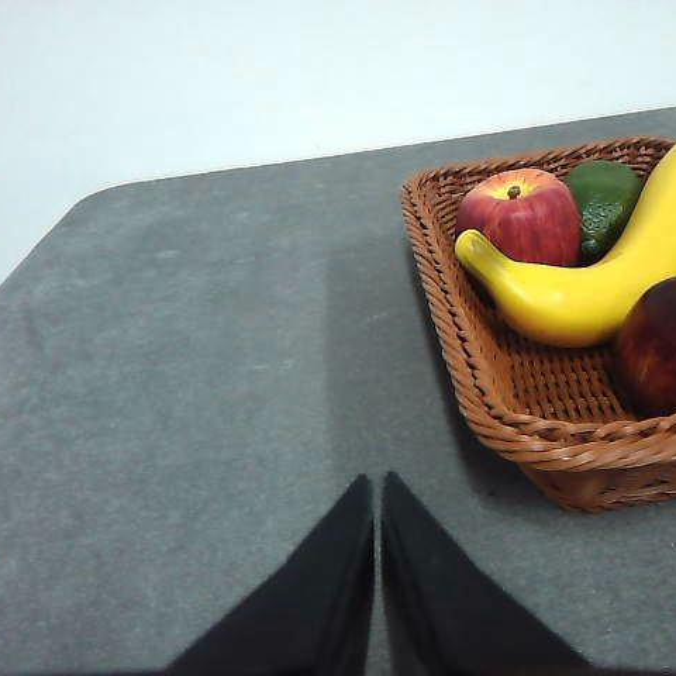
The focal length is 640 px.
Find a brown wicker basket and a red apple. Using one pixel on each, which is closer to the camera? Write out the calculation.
Brown wicker basket: pixel (541, 404), depth: about 30.1 cm
Red apple: pixel (526, 211), depth: about 33.6 cm
Comparison: 30.1 < 33.6
Closer: brown wicker basket
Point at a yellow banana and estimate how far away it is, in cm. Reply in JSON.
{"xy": [559, 306], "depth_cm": 30.0}
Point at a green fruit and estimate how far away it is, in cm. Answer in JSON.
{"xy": [607, 186], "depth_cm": 38.3}
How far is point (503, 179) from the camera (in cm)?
37.0
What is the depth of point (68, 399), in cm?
36.8
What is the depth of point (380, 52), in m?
0.648
